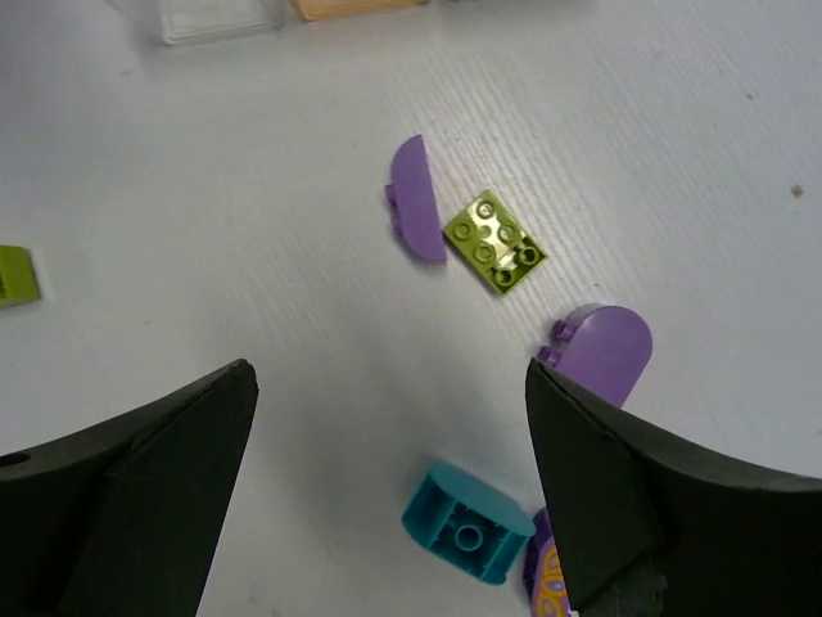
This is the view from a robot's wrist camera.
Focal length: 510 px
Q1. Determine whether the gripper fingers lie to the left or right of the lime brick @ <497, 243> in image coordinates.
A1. Left.

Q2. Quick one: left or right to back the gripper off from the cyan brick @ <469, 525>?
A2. Left.

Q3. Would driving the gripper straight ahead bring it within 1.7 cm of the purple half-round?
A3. No.

